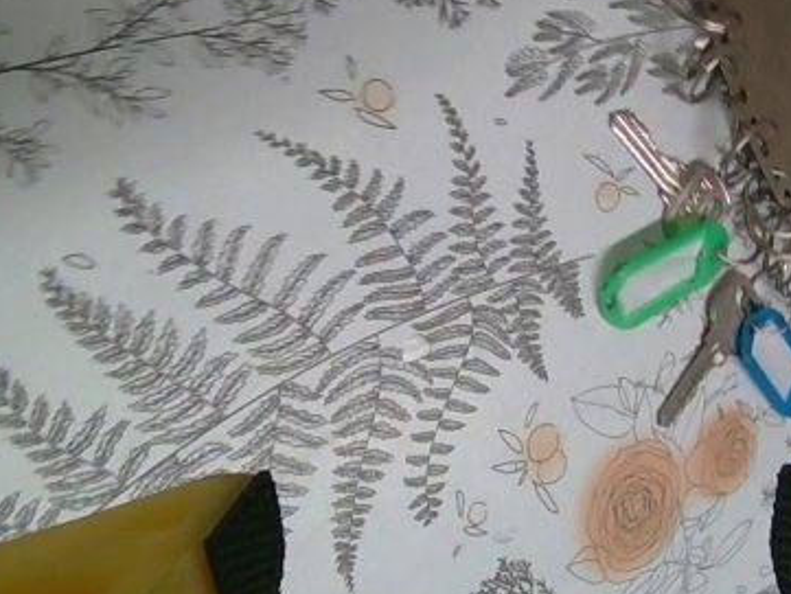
> How far left/right must the TCP travel to sit in line with the blue-tagged key at (x=774, y=360) in metres? No need to be exact.
Right: 0.08 m
> Sideways, where's the green-tagged key at (x=658, y=272) compared to the fingertips in metres? No need to be exact.
Right: 0.04 m
> What is the forward (approach-axis) distance from the jaw tips to the green-tagged key at (x=658, y=272) in metres? No need to be exact.
About 0.14 m
> Report the depth value at the blue-tagged key at (x=774, y=360). In metres, please. No need to be exact.
About 0.28 m
